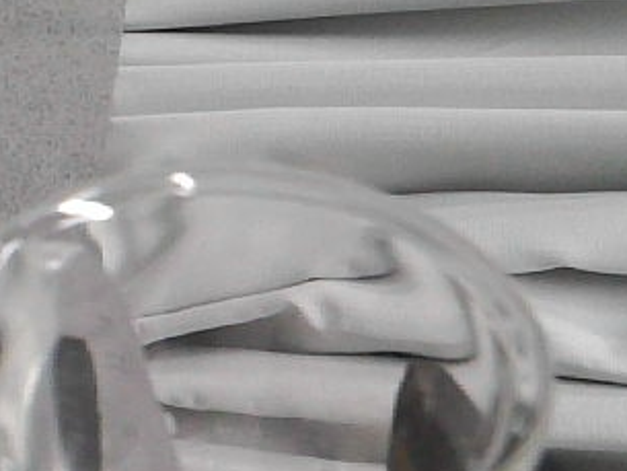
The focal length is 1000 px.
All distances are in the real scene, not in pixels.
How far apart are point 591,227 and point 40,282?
0.411 meters

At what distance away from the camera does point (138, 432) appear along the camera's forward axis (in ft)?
0.412

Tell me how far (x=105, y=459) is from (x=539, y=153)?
0.440 m

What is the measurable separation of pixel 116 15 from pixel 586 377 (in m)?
0.325

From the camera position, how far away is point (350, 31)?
59.4cm

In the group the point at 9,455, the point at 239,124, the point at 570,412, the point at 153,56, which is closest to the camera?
the point at 9,455

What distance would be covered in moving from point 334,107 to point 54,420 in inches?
17.95

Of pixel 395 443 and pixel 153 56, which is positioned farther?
pixel 153 56

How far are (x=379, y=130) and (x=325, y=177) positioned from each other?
3.8cm

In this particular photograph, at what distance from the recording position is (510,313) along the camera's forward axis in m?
0.485

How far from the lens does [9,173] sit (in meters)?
0.469

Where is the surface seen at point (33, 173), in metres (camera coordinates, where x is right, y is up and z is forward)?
(-0.139, 0.031, 0.493)

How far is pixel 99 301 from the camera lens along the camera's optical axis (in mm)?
141

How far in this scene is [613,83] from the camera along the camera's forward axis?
1.708ft

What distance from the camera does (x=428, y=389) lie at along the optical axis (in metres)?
0.111

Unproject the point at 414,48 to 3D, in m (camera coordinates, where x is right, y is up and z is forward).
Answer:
(0.058, 0.107, 0.576)

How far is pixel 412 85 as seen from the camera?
1.777 feet

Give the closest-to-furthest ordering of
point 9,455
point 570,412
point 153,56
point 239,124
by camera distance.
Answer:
1. point 9,455
2. point 570,412
3. point 239,124
4. point 153,56

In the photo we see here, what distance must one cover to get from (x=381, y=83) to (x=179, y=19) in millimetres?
138

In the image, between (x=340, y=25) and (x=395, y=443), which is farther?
(x=340, y=25)

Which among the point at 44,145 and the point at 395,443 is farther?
the point at 44,145

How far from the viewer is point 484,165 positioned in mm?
533

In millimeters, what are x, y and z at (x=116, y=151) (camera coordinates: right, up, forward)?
(-115, 49, 576)
